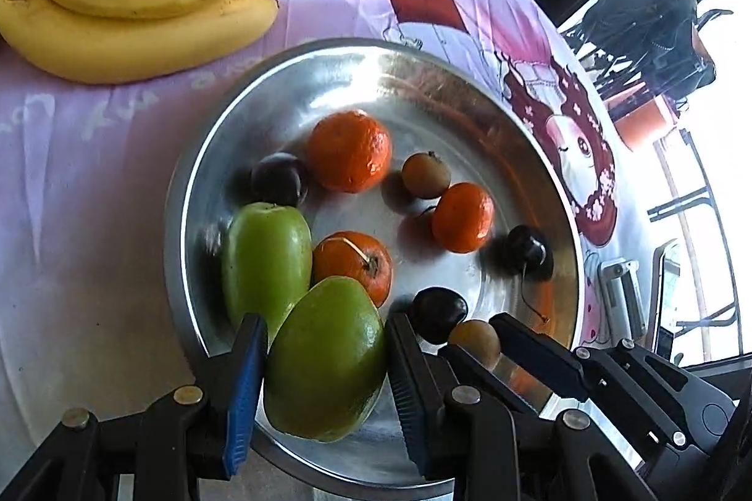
The green fruit located at (325, 368) measures 3.3 centimeters across.
Comparing the round metal dish located at (428, 103) with the green fruit located at (325, 368), the object at greater depth is the round metal dish.
